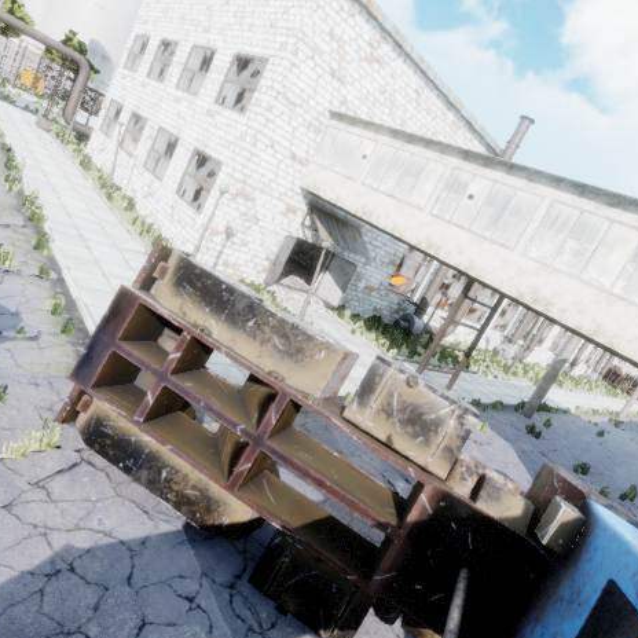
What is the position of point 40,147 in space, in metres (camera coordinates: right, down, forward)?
(-14.36, -8.98, 24.20)

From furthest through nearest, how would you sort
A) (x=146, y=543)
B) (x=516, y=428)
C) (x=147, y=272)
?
(x=516, y=428) > (x=147, y=272) > (x=146, y=543)

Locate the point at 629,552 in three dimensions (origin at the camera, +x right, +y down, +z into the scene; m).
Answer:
(2.43, 1.82, 3.27)

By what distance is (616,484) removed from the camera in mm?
16536

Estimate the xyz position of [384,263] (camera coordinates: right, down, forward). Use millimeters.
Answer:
(3422, -2884, 22260)

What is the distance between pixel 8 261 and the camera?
1008 cm

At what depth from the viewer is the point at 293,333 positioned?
553 centimetres

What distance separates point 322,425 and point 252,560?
436 centimetres

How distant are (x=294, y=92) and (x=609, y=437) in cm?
2546

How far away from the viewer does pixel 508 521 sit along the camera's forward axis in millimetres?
4722

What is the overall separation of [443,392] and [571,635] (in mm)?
2426

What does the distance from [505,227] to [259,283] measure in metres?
16.0

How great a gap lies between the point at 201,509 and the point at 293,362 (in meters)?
2.15

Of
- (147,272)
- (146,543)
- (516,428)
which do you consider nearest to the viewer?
(146,543)

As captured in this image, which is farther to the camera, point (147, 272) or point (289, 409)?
point (147, 272)

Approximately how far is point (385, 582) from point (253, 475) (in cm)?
200

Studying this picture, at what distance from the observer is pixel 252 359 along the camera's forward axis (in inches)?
222

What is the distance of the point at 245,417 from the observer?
5.65 metres

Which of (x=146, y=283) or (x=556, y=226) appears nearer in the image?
(x=146, y=283)

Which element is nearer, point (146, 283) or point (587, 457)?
point (146, 283)

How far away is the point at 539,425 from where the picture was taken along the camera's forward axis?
64.2ft

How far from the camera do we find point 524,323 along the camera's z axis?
32926mm

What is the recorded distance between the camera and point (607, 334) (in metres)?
8.82
